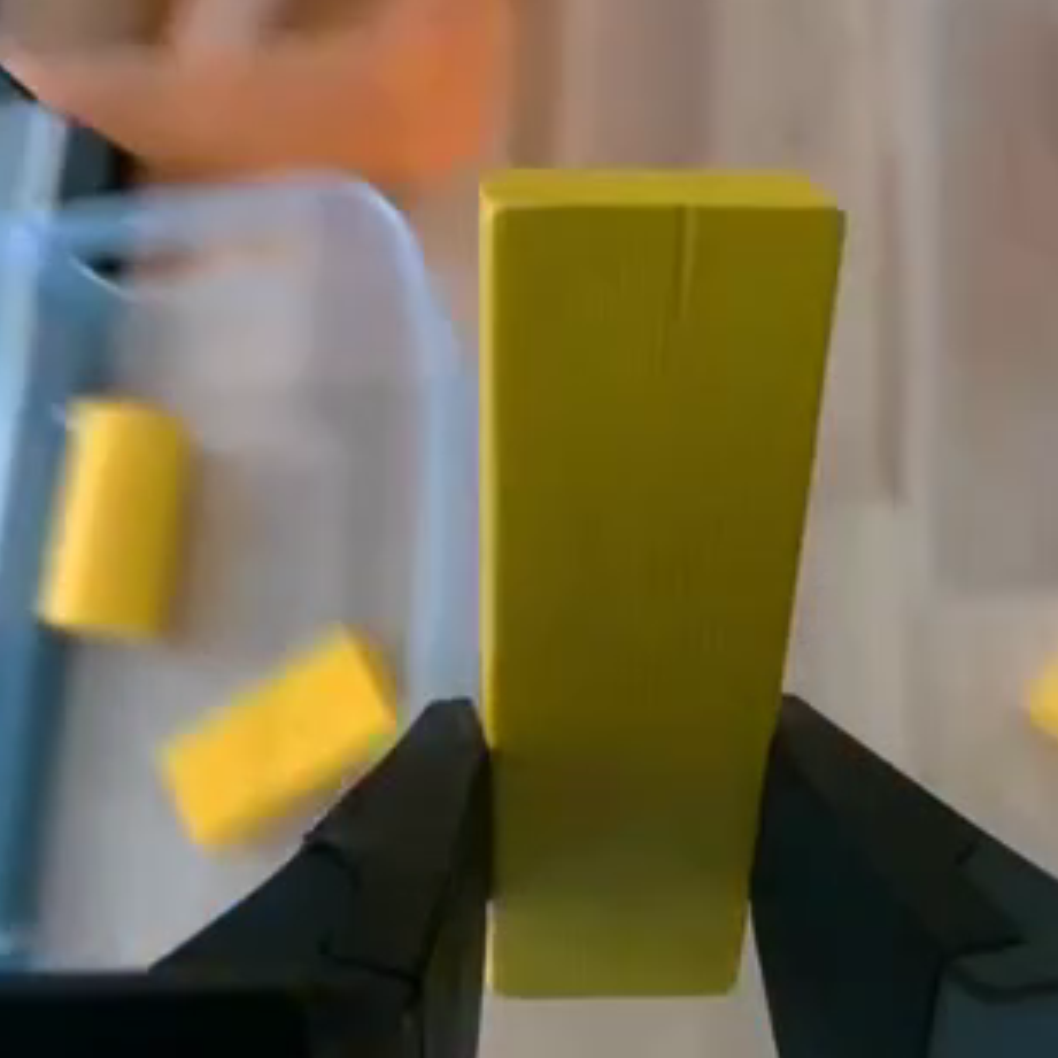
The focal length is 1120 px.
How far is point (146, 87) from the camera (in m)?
0.298
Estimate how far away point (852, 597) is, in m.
0.263
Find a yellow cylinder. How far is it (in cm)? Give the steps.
Location: (129, 463)
Endpoints: (100, 636), (139, 405)
Size in pixels = sqrt((139 - 100)^2 + (636 - 405)^2) = 234 px
Real size ≈ 6.3 cm
Distance = focal length * real size / size in pixels = 1120 * 6.3 / 234 = 30.2 cm
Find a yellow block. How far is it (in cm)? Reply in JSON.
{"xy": [656, 273], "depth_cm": 7.6}
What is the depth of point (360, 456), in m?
0.310
